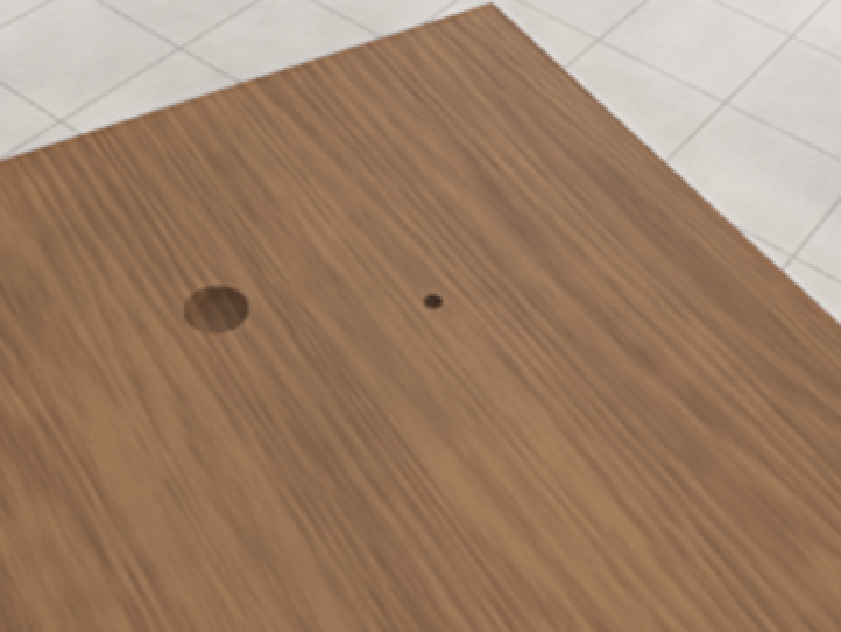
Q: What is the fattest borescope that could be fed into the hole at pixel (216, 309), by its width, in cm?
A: 1.5 cm
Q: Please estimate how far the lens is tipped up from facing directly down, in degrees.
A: 41 deg
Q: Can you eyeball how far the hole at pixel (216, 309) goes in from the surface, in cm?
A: 0.4 cm
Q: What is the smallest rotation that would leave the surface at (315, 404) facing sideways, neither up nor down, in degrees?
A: 90 deg
